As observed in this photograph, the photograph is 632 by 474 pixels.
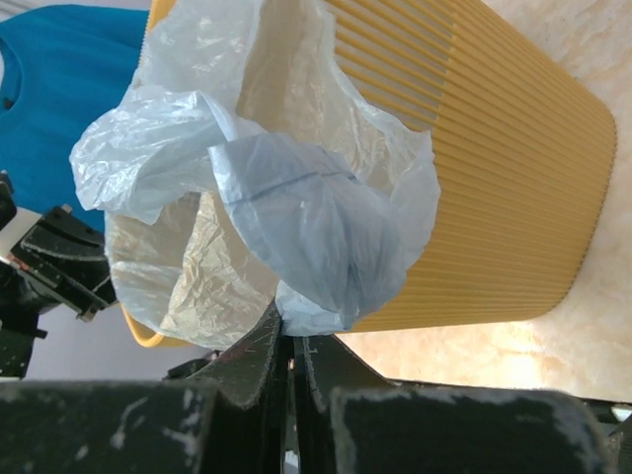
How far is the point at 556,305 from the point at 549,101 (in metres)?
0.162

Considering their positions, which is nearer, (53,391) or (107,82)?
(53,391)

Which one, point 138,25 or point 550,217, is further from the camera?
point 138,25

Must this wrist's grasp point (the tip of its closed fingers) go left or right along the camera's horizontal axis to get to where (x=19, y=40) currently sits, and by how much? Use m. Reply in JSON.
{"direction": "left", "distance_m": 0.424}

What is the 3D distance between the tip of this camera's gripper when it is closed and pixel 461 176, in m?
0.125

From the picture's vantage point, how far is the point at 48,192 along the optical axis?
1.871 ft

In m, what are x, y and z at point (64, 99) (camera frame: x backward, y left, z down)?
(-0.611, 0.369, -0.202)

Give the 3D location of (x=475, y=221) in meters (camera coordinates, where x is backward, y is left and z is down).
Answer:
(-0.241, -0.089, -0.009)

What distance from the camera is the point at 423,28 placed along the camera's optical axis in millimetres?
196

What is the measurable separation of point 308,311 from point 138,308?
7.04 inches

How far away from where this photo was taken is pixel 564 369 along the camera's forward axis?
32.5 centimetres

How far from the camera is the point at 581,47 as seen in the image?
35.0 cm

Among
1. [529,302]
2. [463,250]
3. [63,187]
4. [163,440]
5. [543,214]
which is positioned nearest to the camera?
[163,440]

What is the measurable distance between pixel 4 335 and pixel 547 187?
0.525 m

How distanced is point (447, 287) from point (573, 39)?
10.12 inches

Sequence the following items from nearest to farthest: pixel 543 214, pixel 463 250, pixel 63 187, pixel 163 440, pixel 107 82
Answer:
pixel 163 440
pixel 463 250
pixel 543 214
pixel 63 187
pixel 107 82

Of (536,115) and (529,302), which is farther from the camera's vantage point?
(529,302)

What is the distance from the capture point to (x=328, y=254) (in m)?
0.096

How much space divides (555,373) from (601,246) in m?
0.103

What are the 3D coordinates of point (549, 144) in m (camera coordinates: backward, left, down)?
(-0.265, -0.144, -0.057)

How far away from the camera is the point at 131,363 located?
88.3 centimetres

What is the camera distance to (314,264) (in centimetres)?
9.5

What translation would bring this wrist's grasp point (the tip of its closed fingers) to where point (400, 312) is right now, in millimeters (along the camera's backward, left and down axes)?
(-96, -56, 22)

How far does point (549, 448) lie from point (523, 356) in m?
0.367

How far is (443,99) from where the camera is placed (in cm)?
20.5

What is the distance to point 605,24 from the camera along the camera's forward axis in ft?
1.104

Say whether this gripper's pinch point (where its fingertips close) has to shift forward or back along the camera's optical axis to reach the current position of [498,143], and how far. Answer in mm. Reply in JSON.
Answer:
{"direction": "forward", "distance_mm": 87}
